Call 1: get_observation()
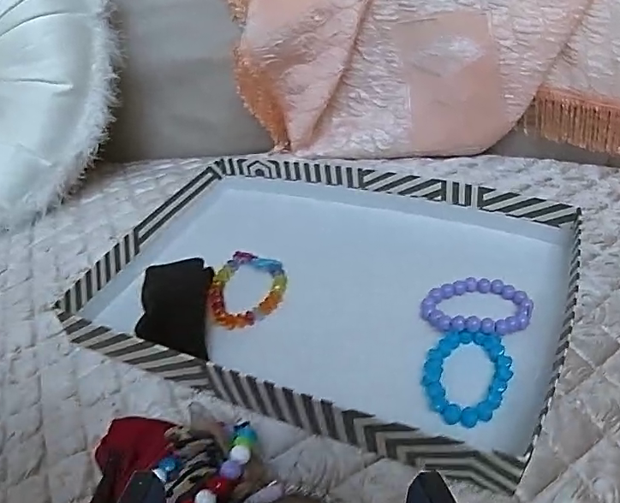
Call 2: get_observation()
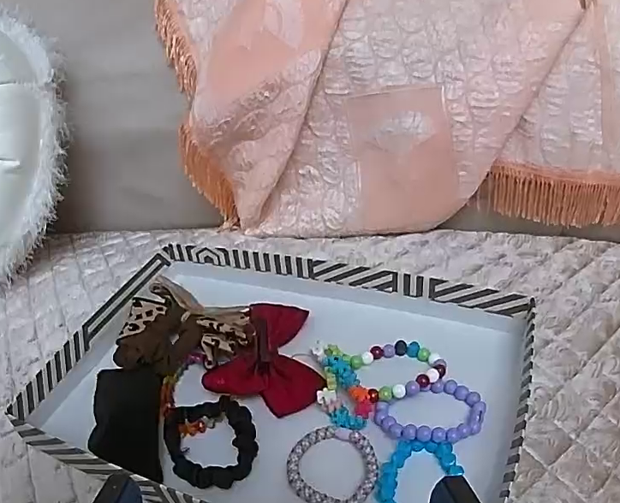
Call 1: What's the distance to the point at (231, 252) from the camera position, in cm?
I'd estimate 43 cm.
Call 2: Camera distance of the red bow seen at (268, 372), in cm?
Around 36 cm.
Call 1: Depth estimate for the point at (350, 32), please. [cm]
Estimated at 49 cm.
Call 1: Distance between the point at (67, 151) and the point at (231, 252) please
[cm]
approx 26 cm
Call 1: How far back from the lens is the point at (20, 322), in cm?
The depth is 41 cm.
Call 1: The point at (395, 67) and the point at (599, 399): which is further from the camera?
The point at (395, 67) is farther.
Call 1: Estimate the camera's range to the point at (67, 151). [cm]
Looks like 54 cm.
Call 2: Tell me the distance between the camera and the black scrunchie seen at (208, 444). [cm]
Roughly 32 cm from the viewpoint.
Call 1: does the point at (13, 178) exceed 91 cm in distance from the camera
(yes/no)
no
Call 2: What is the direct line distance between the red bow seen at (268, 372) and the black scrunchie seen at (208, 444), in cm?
roughly 7 cm
